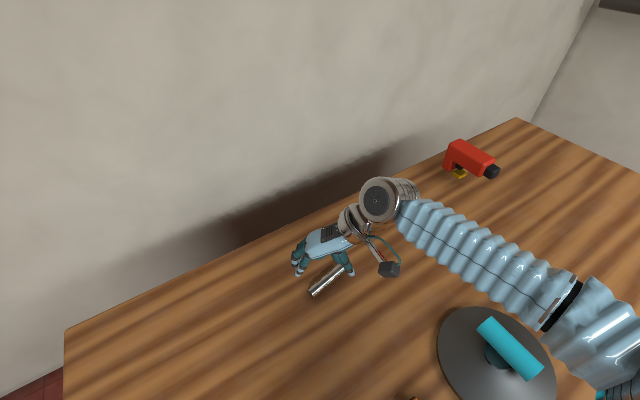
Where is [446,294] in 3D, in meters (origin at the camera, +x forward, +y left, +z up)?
(0.583, -0.251, -0.187)

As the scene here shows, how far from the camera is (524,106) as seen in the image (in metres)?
2.124

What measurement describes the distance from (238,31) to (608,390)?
3.332 feet

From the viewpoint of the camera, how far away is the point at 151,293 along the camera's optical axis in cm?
60.9

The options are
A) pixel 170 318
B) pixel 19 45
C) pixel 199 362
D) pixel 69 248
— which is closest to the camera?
pixel 199 362

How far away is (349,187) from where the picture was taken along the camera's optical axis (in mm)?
1608

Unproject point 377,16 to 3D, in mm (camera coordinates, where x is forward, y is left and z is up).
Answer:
(1064, -208, 664)

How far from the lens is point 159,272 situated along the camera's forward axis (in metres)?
1.263

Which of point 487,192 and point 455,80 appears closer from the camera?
point 487,192

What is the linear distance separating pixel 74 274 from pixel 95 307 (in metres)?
0.222

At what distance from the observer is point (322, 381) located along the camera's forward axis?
486 millimetres

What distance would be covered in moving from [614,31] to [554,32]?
13.76 inches

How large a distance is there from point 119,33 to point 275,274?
700 millimetres

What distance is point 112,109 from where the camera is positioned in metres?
0.812

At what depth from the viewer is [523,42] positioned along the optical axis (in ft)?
5.368

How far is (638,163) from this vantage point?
6.151 ft

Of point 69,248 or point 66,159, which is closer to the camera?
point 66,159

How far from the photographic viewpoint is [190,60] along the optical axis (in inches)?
33.01

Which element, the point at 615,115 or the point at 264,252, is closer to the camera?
the point at 264,252

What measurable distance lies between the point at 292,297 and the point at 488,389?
358 millimetres

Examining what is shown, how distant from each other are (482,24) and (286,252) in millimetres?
1445

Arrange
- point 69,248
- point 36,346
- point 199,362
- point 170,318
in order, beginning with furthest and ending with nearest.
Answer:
point 36,346
point 69,248
point 170,318
point 199,362

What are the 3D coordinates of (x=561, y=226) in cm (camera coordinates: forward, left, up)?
(68.8, -56.5, -6.2)
